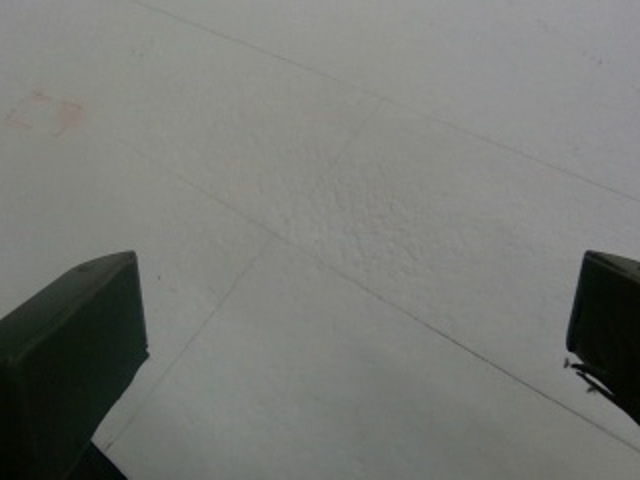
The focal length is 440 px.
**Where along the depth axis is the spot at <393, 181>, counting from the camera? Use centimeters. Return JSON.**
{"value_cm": 20.3}

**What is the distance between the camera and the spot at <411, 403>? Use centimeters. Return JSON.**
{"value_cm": 15.9}

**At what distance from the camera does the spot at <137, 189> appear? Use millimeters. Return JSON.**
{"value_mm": 220}

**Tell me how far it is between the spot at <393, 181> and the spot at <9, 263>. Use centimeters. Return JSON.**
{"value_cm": 19.0}

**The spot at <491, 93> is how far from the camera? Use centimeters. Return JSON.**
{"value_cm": 21.9}

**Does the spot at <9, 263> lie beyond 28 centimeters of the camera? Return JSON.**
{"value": false}

